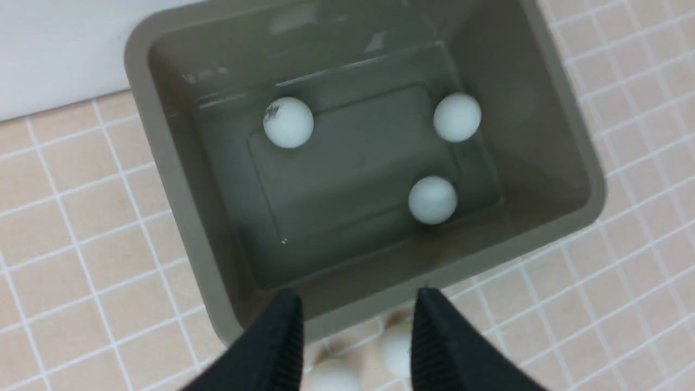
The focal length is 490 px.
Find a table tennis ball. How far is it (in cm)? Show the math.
Pixel: (288, 120)
Opposite edges: (288, 97), (288, 148)
Size in pixels = 148 - 97 = 51 px
Real size ≈ 4.0 cm
Distance = focal length · real size / size in pixels = 490 · 4.0 / 51 = 38.4 cm
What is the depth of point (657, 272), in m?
0.48
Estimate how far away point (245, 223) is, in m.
0.39
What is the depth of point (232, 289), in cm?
31.7
